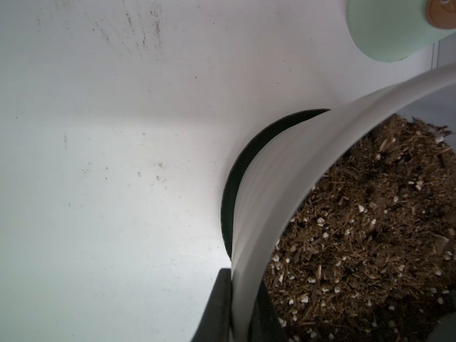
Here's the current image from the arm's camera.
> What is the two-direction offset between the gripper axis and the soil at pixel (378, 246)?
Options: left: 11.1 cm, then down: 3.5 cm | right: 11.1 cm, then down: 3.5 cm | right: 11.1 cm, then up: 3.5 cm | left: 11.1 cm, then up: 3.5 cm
right: 11.1 cm, then down: 3.5 cm
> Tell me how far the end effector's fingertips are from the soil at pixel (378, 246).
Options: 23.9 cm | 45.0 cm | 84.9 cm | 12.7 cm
12.7 cm
